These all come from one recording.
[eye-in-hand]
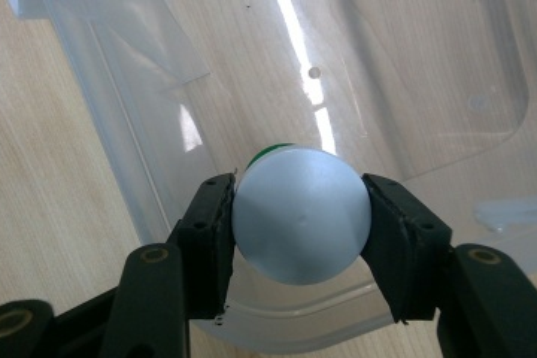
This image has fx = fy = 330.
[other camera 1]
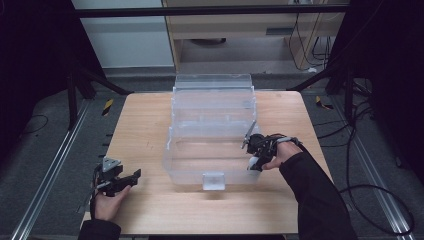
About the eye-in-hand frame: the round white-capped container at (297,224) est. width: 3.7 cm.
